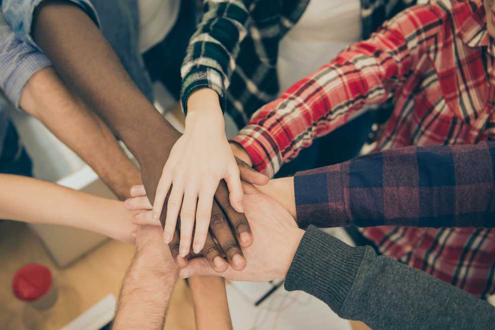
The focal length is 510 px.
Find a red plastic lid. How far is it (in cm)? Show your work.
Location: (31, 282)
Opposite edges: (13, 293), (50, 270)
Apparent span = √((50 - 13)² + (293 - 270)²) = 44 px
True span ≈ 7.5 cm
Depth = focal length × true span / apparent span = 510 × 7.5 / 44 = 86.9 cm
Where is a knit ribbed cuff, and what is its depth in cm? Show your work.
Location: (324, 267)
Opposite edges: (308, 227), (339, 309)
Apparent span = √((339 - 308)² + (309 - 227)²) = 88 px
True span ≈ 12.6 cm
Depth = focal length × true span / apparent span = 510 × 12.6 / 88 = 73.0 cm
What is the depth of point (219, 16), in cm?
93.0
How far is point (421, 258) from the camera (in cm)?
96.3
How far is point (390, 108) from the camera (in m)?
1.033
